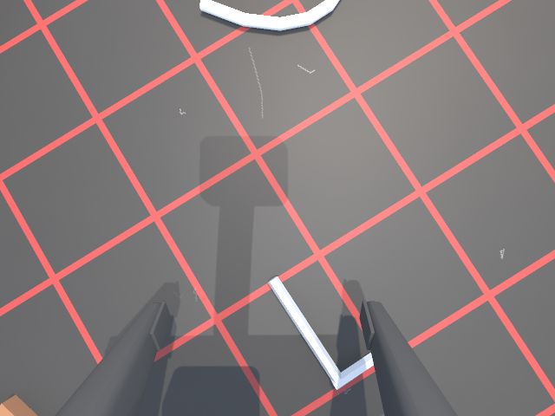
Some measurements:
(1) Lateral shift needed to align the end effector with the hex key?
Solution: right by 2.2 cm
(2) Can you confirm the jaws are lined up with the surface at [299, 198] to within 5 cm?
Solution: yes
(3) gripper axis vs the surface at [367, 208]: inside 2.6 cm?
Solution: no
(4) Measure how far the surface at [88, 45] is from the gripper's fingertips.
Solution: approx. 15.3 cm
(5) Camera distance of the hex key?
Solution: approx. 13.8 cm
